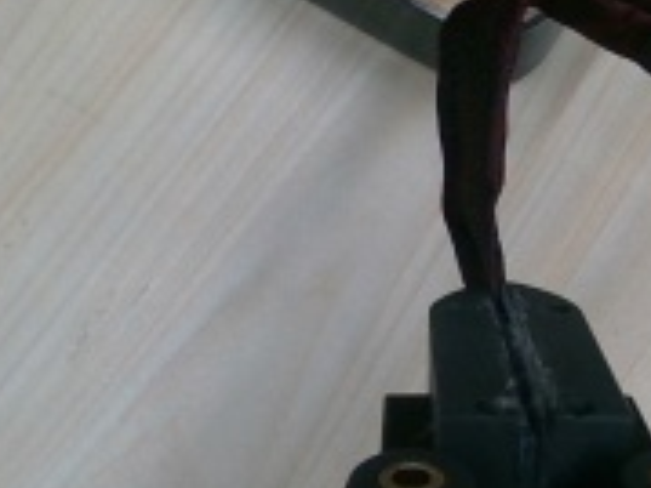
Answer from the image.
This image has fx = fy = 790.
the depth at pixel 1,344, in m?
approximately 0.214 m
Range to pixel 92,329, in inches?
approximately 8.3 in
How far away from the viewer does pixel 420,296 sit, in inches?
approximately 7.8 in
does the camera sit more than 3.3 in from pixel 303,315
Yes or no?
yes
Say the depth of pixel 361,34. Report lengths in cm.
approximately 21.9 cm
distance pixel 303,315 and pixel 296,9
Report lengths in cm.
approximately 8.5 cm
